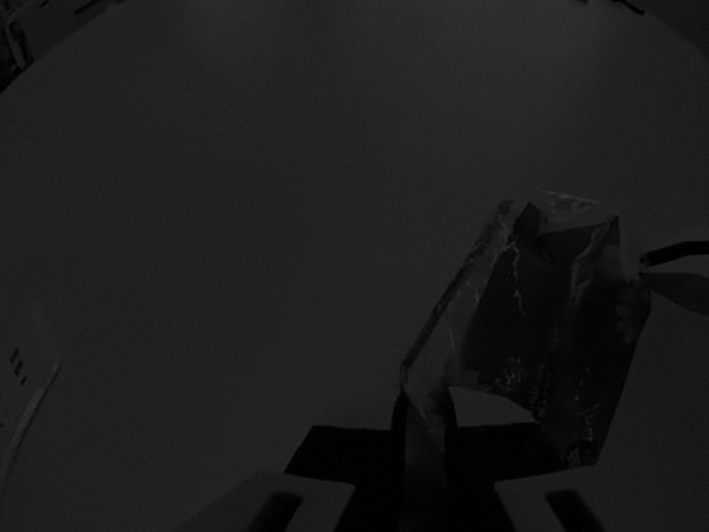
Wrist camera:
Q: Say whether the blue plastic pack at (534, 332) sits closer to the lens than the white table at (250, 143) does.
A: Yes.
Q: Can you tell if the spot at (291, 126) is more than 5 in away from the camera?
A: Yes.
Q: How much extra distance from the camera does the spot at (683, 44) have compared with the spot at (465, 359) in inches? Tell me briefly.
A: By about 16.3 in.
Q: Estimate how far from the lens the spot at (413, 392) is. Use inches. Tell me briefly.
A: Somewhere near 5.2 in.
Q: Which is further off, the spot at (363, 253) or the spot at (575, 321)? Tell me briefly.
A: The spot at (363, 253) is further.
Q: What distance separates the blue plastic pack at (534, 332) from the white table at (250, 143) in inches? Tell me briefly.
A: 7.8 in
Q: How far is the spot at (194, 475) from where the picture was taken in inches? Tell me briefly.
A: About 4.9 in.
